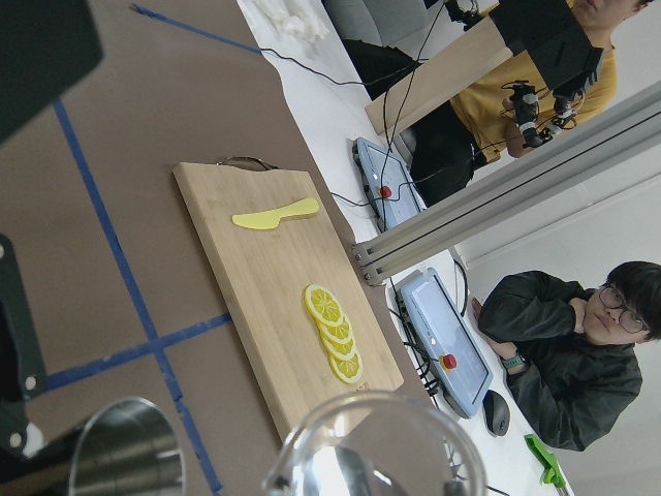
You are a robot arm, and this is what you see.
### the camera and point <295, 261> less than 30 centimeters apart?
No

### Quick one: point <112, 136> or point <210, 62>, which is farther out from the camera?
Point <210, 62>

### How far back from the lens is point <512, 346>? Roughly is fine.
128 centimeters

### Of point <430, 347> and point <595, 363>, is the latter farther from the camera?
Yes

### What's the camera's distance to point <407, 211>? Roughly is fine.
118 centimeters

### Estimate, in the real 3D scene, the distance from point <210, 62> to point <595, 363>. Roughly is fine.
122 centimeters

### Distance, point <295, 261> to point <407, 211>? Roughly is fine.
65 centimeters

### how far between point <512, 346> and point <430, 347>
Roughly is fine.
45 centimeters

